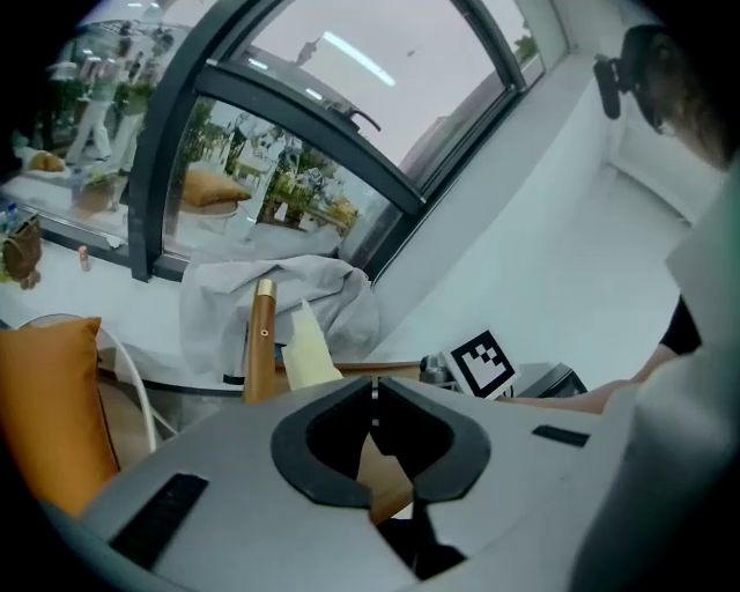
<question>the camera and the wooden post @ 263,341 more than 0.3 metres apart?</question>
<answer>No</answer>
<question>the camera and point 453,377 more than 0.07 metres apart?</question>
<answer>Yes</answer>
<question>the camera and point 377,296 more than 1 metre apart?</question>
<answer>No</answer>
<question>the camera and point 438,182 more than 0.4 metres apart?</question>
<answer>Yes</answer>
<question>the camera and point 313,246 more than 0.4 metres apart?</question>
<answer>Yes</answer>
<question>the camera and point 407,397 more than 0.15 metres apart?</question>
<answer>No</answer>
